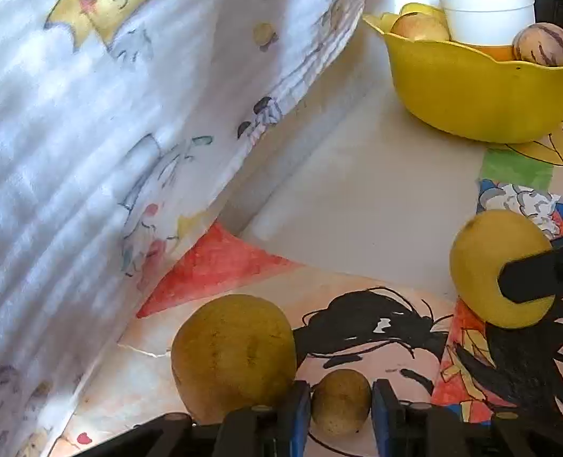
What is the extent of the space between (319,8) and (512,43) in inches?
5.99

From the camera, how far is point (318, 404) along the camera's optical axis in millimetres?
140

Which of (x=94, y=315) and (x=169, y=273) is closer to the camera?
(x=94, y=315)

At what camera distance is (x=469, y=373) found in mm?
163

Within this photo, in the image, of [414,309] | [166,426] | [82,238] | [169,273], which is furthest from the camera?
[169,273]

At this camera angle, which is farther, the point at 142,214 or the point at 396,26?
the point at 396,26

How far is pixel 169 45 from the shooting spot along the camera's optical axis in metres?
0.116

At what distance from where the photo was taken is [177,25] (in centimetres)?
11.6

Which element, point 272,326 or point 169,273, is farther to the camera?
point 169,273

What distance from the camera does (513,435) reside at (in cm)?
6.8

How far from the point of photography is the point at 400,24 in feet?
0.985

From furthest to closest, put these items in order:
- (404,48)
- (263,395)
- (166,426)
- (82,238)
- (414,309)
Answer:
1. (404,48)
2. (414,309)
3. (263,395)
4. (82,238)
5. (166,426)

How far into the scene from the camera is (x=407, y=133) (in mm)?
338

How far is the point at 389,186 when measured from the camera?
11.17 inches

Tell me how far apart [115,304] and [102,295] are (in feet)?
0.044

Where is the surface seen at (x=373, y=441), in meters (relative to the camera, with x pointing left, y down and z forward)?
(-0.038, 0.090, 0.148)

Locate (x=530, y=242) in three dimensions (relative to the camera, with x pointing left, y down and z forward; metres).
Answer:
(-0.108, 0.003, 0.149)

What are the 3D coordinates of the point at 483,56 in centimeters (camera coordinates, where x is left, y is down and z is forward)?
(-13.2, -12.6, 23.1)

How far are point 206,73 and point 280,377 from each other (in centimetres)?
12.1

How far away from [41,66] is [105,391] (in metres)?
0.158

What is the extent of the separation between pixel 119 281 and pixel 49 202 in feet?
0.161

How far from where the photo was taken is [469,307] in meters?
0.176
